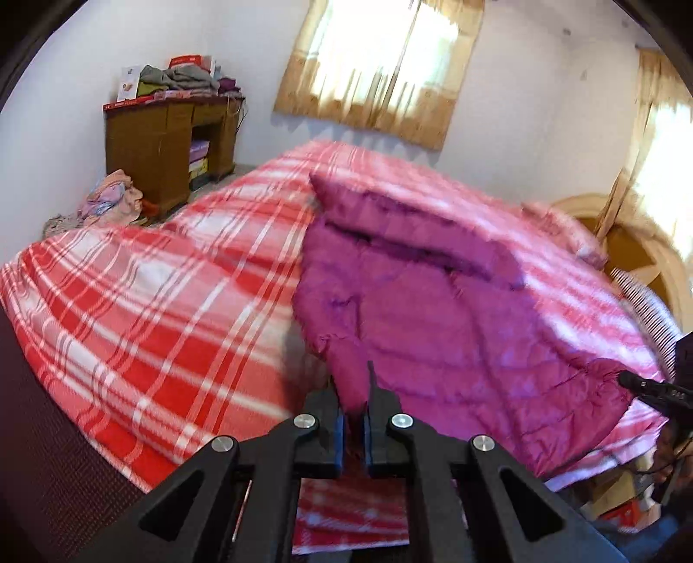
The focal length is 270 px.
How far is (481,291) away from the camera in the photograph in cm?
38.1

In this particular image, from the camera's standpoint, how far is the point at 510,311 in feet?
1.186

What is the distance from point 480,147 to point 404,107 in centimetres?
81.0

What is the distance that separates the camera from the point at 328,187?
42.9cm

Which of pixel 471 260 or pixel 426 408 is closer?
pixel 426 408

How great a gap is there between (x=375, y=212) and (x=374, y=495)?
40.0 centimetres

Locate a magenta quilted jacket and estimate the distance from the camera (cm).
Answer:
[433, 312], 31.6 cm

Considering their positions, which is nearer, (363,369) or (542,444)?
(363,369)

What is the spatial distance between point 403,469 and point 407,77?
8.200ft

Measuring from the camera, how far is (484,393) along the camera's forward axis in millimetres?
241

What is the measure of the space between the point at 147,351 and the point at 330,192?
35.6cm

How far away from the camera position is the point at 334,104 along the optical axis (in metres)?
1.818

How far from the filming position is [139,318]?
0.637 feet

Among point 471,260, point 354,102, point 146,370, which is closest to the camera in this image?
point 146,370

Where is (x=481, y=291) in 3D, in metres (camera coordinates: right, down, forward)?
(0.208, -0.009, 0.379)

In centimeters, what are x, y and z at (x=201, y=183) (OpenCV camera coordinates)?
(-121.2, -93.6, 180.0)

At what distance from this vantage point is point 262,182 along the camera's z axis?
528 millimetres

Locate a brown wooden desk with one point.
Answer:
(165, 151)

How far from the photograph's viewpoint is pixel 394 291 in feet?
1.070
